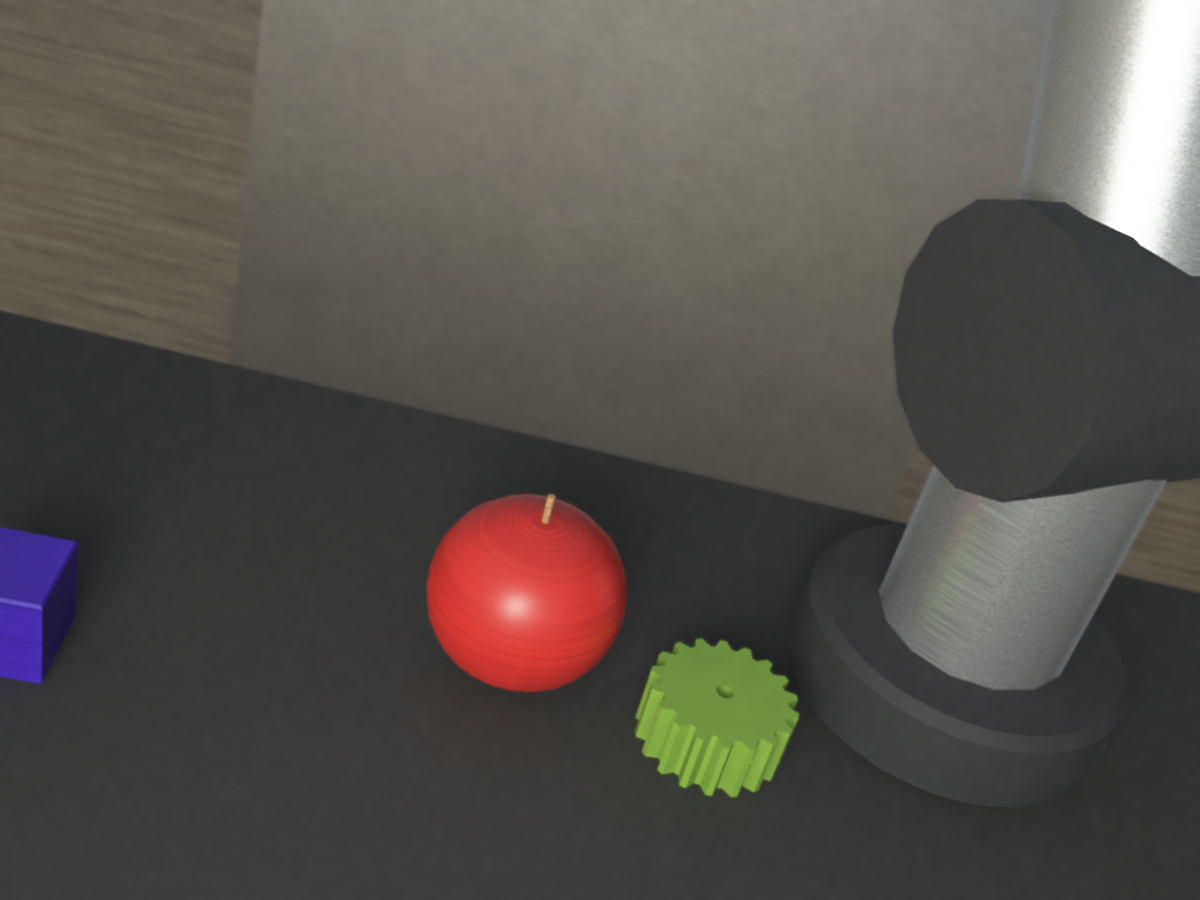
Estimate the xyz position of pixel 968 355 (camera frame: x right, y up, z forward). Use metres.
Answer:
(0.114, 0.029, 0.451)

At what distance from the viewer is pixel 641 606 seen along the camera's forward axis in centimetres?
55.2

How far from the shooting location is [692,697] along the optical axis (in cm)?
48.4

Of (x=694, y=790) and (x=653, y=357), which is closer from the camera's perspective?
(x=694, y=790)

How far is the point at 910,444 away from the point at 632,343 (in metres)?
0.357

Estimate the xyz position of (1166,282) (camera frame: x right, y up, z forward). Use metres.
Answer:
(0.162, 0.048, 0.418)

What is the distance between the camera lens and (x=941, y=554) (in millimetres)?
492

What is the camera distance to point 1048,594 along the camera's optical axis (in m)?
0.479

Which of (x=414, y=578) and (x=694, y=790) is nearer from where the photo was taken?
(x=694, y=790)

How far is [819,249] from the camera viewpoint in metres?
1.615

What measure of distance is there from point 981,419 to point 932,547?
64 millimetres

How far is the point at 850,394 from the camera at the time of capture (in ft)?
5.622

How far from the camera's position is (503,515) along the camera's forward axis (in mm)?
479

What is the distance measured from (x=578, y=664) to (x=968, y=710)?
133 millimetres

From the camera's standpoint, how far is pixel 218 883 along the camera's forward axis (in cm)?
41.1

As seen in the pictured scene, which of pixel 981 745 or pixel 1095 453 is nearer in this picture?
pixel 1095 453

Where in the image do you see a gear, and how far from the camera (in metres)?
(716,717), 0.478 metres

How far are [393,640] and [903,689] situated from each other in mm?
176
